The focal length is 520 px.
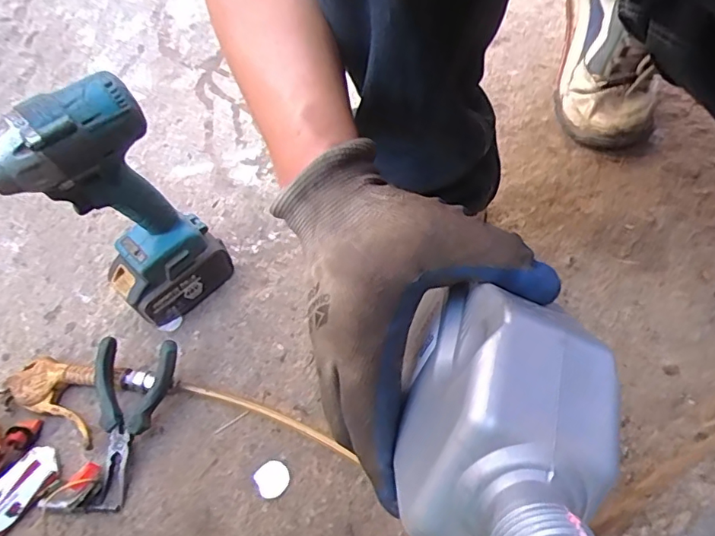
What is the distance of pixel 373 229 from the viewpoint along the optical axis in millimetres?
244

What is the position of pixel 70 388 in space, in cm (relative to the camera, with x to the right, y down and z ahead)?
(-30.1, 12.7, 54.5)

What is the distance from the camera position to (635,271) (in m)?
0.52

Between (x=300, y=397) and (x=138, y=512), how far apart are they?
0.18m

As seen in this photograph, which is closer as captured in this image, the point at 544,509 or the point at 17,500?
the point at 544,509

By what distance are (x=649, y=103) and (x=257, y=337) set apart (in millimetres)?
501

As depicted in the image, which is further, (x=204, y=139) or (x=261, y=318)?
(x=204, y=139)

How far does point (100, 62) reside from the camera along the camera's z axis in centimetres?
89.2

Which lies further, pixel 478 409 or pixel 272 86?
pixel 272 86

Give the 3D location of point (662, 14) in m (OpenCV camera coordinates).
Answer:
(0.274, -0.227, 0.481)

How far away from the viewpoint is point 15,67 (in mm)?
942

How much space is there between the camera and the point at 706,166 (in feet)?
1.89

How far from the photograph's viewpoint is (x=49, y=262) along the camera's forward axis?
0.66 metres

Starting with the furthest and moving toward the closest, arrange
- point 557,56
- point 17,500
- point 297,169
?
point 557,56 > point 17,500 > point 297,169

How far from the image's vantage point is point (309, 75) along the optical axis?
0.28m

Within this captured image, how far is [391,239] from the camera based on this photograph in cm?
23.8

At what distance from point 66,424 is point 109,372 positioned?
0.08m

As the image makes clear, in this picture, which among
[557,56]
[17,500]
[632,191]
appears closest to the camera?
[17,500]

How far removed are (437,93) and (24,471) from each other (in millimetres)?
508

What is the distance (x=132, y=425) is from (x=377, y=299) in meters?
0.36

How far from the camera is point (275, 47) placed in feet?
0.95

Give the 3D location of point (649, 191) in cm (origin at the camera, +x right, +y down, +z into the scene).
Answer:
(31.8, -8.2, 57.1)

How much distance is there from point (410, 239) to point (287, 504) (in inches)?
12.69
